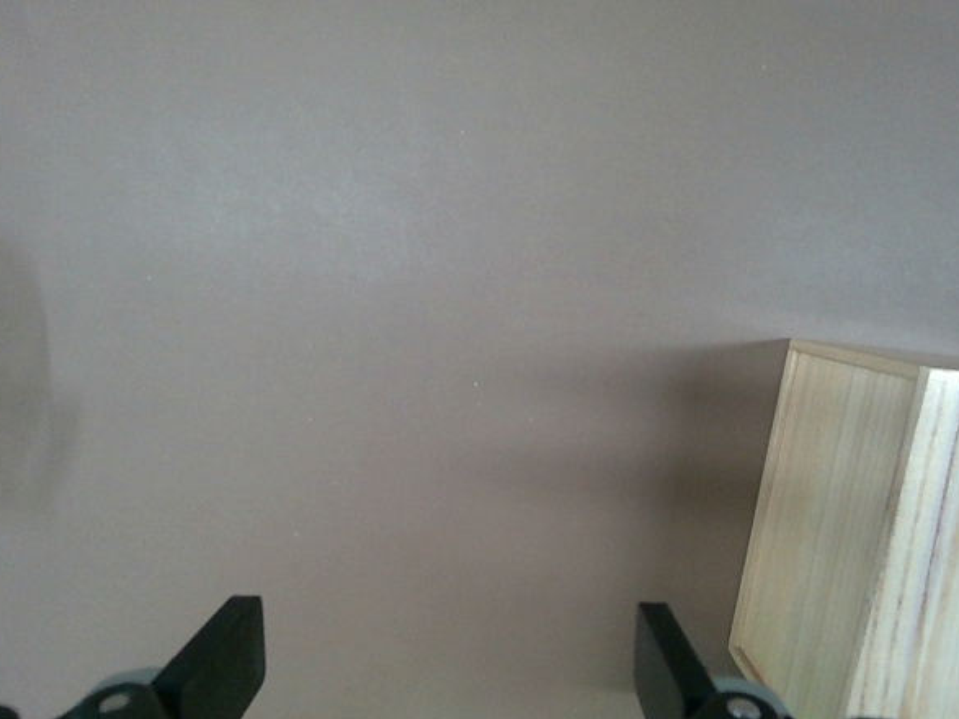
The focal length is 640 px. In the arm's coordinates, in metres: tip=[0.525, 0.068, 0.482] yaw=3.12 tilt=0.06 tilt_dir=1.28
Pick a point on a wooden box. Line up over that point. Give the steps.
Wooden box: pixel (878, 556)
Going straight down, the gripper lands at: (488, 391)
Error right in the picture ≈ 0.289 m
Error up in the picture ≈ -0.100 m
Picture right, in the arm's axes = (cos(yaw), sin(yaw)) = (cos(3.12), sin(3.12)) = (-1.000, 0.022)
Picture up, in the arm's axes = (-sin(yaw), cos(yaw)) = (-0.022, -1.000)
Move = error right × picture right + error up × picture up = 0.289 × (-1.000, 0.022) + (-0.100) × (-0.022, -1.000) = (-0.287, 0.106) m
Target = tip + move = (0.525, 0.068) + (-0.287, 0.106) = (0.238, 0.174) m
Length of the move = √((-0.287)² + 0.106²) = 0.306 m
Lined up before moving (within 0.02 m)? 0.306 ≥ 0.02, so no
